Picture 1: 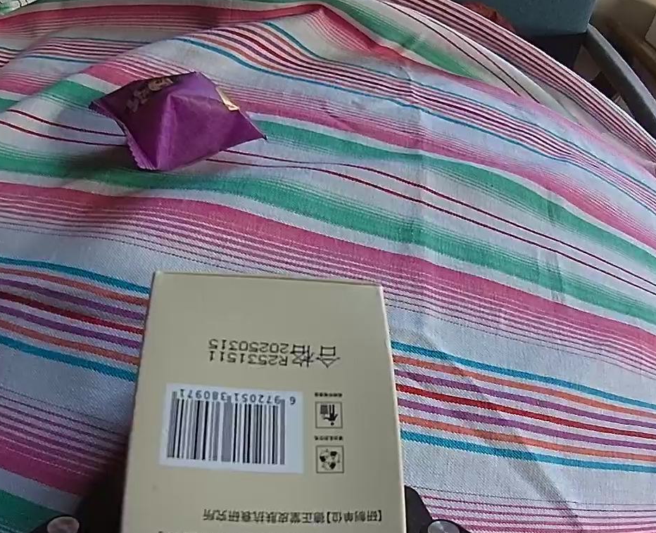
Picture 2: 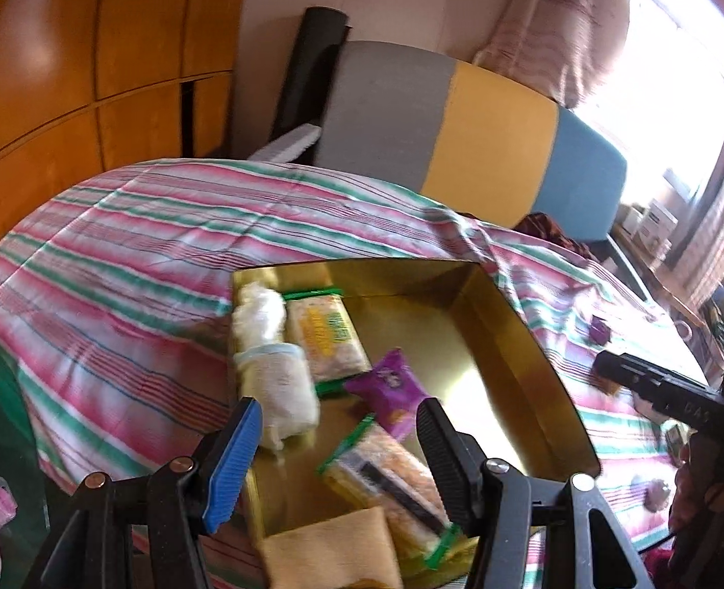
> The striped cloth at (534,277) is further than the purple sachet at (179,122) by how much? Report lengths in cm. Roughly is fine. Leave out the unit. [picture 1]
3
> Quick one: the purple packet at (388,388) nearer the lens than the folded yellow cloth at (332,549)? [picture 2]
Nope.
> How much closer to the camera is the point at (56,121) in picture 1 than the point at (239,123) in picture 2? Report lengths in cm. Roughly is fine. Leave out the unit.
102
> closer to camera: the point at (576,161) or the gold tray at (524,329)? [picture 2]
gold tray at (524,329)
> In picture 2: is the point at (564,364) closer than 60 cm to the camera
Yep.
